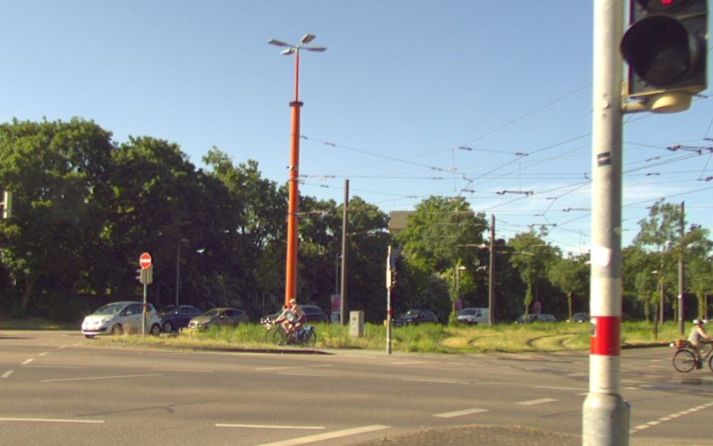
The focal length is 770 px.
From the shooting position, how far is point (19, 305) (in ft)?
157

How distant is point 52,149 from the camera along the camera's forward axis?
49606mm

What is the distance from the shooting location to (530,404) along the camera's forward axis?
14.9 m

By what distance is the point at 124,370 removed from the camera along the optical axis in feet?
58.5

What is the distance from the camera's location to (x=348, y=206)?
73.8 meters

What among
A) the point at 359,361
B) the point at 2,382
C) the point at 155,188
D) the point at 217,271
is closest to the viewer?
the point at 2,382

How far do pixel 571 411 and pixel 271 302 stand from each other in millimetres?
52468

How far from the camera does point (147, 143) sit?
175ft

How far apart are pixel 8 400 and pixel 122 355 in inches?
467

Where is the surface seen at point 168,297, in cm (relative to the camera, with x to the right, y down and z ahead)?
(-1421, 546, 5654)

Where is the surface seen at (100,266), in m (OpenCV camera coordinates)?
(-16.84, 2.73, 48.62)

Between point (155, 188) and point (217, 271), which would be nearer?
point (155, 188)

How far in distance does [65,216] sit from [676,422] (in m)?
39.7

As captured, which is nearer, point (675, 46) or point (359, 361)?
point (675, 46)

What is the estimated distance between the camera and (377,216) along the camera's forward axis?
242ft

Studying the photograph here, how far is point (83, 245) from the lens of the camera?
2149 inches

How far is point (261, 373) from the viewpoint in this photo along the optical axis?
18.8 meters

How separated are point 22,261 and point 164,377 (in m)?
32.9

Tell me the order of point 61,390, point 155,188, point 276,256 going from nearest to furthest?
point 61,390, point 155,188, point 276,256

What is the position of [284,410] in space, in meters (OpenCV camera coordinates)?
(-1.15, 2.88, 11.99)

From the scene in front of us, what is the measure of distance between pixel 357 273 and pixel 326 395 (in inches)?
2245

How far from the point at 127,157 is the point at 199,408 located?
135 ft

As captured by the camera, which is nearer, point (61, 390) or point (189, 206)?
point (61, 390)
